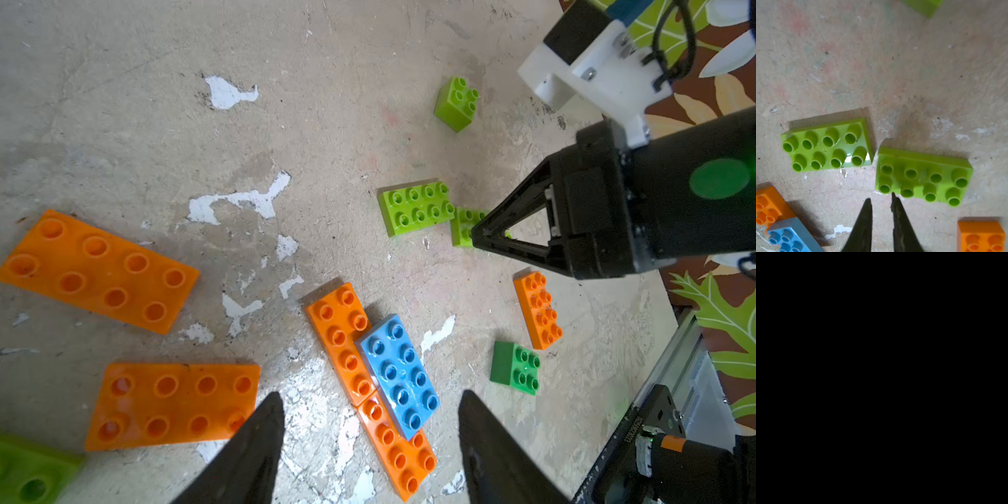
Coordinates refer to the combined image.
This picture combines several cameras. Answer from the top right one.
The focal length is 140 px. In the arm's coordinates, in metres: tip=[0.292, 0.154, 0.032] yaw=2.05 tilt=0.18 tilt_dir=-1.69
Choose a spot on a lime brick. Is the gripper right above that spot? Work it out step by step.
Lime brick: pixel (923, 176)
Going straight down, the gripper lands at: (883, 195)
Gap right in the picture ≈ 0.027 m
Gap up in the picture ≈ 0.017 m
Picture right, in the arm's axes = (cos(yaw), sin(yaw)) = (cos(2.05), sin(2.05)) = (-0.461, 0.887)
Picture up, in the arm's axes = (-sin(yaw), cos(yaw)) = (-0.887, -0.461)
Move = gap right × picture right + gap up × picture up = 0.027 × (-0.461, 0.887) + 0.017 × (-0.887, -0.461) = (-0.028, 0.016) m
Target = tip + move = (0.292, 0.154) + (-0.028, 0.016) = (0.264, 0.170) m
Length of the move = √((-0.028)² + 0.016²) = 0.032 m
Lined up (within 0.02 m)? 0.032 ≥ 0.02, so no
